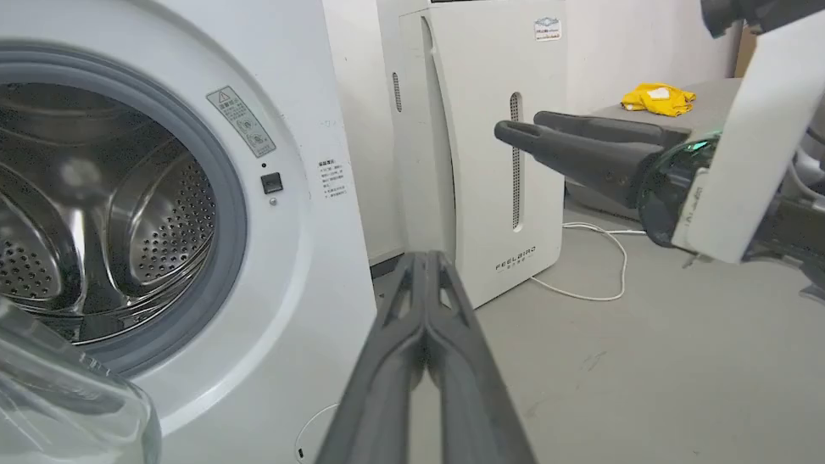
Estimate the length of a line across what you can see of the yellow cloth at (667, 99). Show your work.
Real size ≈ 20.4 cm
Opposite edges: (627, 94), (690, 103)
Apparent size = √((690 - 627)² + (103 - 94)²) = 64 px
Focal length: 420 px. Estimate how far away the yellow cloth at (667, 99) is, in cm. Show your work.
Depth = focal length × real size / apparent size = 420 × 20.4 / 64 = 133.9 cm
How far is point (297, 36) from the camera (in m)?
0.430
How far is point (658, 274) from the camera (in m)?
1.088
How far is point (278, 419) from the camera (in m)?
0.571
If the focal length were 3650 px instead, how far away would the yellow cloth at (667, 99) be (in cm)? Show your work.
Depth = focal length × real size / apparent size = 3650 × 20.4 / 64 = 1163.4 cm
